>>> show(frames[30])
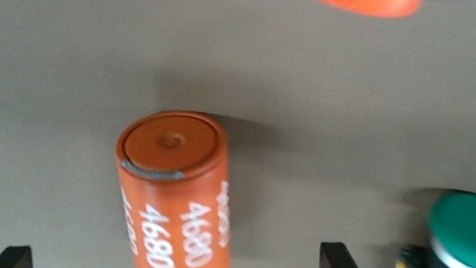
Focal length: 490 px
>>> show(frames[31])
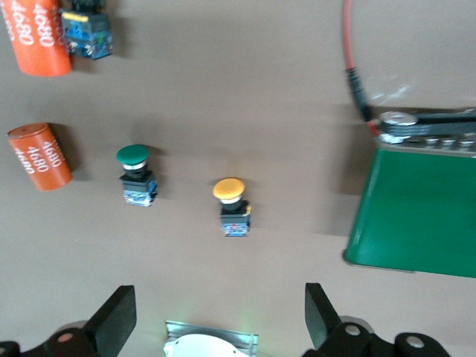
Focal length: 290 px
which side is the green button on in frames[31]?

left

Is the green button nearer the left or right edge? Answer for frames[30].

right

